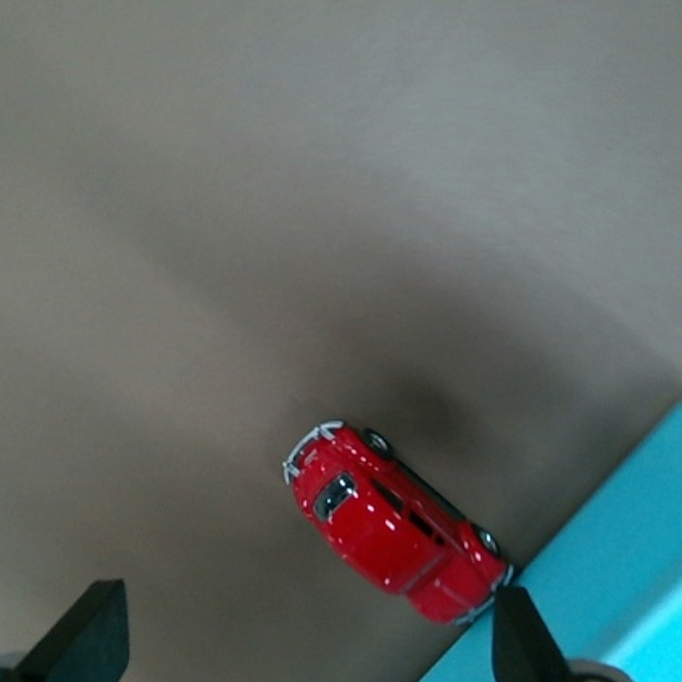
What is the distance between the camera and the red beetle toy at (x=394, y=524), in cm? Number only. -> 25.9
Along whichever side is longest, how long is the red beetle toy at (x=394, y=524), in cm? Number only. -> 11.0
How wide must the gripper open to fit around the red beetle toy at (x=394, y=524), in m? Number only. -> 0.049
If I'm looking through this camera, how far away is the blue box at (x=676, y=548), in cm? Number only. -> 20.0
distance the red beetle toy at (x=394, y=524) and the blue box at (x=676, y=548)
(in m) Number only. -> 0.106
